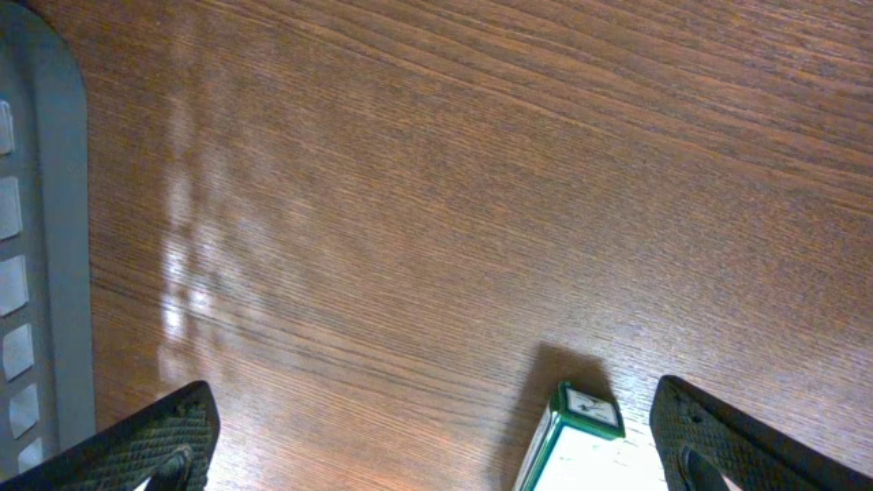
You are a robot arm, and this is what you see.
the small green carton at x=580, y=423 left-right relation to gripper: Right.
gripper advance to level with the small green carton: 7.4 cm.
